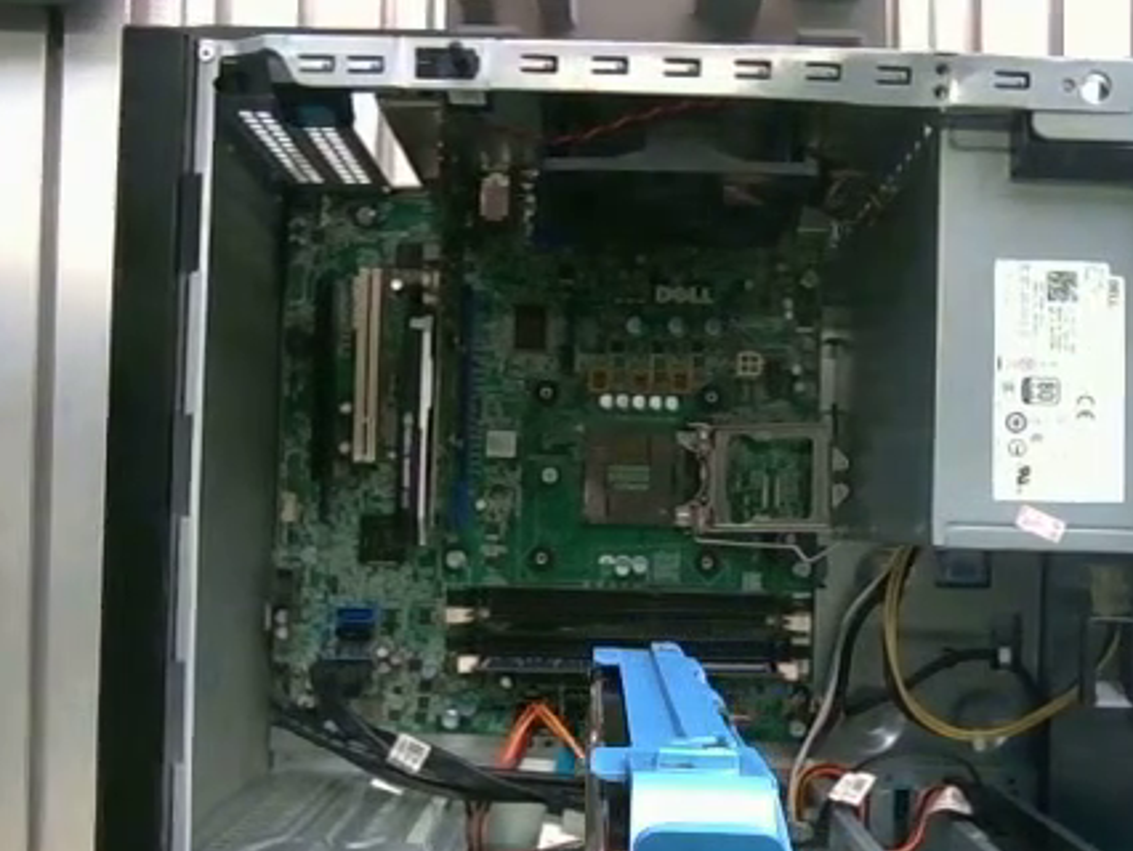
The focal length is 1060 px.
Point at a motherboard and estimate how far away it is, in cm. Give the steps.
Pixel: (554, 453)
Edge pixels: (283, 448), (836, 468)
Size in pixels = sqrt((836 - 283)**2 + (468 - 448)**2) = 553 px
True size ~ 24.5 cm
Distance = focal length * true size / size in pixels = 1060 * 24.5 / 553 = 47.0 cm
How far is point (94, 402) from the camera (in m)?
0.495
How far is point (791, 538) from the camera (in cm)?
46.6
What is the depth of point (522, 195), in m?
0.464
